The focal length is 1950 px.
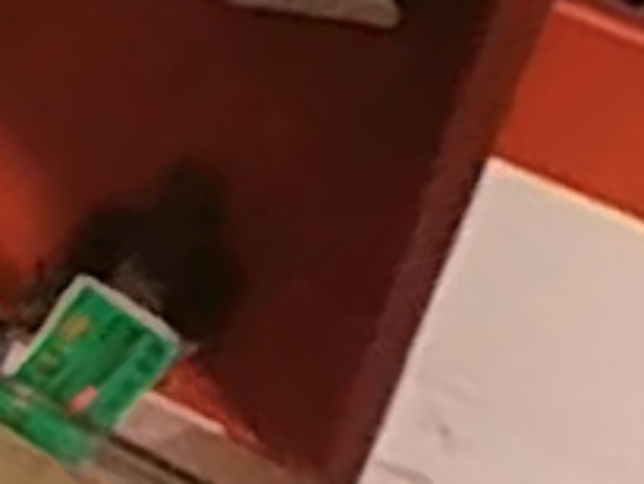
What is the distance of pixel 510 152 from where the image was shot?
34.9cm

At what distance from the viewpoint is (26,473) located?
1030mm

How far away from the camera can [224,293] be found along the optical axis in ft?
2.025

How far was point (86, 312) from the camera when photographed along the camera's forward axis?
1.097 feet

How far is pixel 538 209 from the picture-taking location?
0.364 metres

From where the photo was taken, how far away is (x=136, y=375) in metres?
0.336

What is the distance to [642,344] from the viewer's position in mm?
396

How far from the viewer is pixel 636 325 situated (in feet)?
1.281
